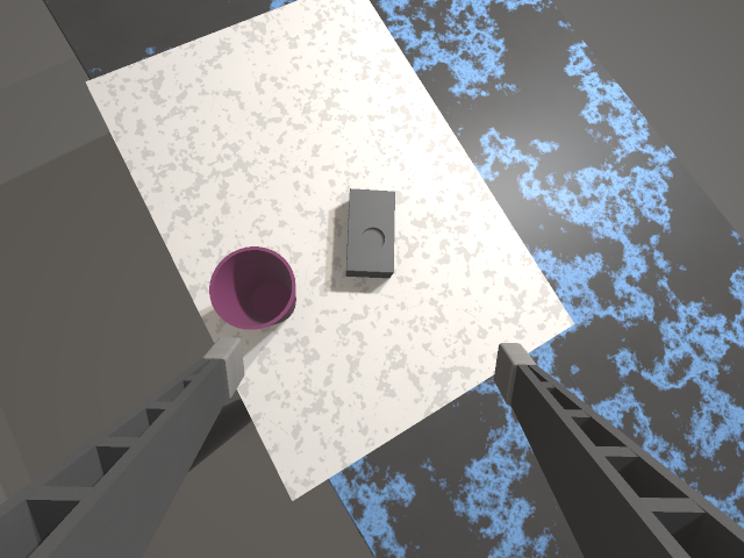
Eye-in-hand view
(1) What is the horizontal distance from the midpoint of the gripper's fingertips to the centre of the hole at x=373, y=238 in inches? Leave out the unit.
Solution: 5
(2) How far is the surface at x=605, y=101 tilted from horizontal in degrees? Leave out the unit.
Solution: 0
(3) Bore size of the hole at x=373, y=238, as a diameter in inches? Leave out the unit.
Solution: 1
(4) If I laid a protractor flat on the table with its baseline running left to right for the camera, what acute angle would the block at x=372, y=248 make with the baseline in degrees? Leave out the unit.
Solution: 88
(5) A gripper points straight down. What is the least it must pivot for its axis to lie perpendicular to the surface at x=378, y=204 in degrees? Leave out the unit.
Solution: 0
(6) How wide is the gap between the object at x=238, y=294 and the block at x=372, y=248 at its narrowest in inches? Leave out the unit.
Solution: 2
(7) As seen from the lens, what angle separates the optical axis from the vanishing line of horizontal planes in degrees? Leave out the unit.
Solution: 78
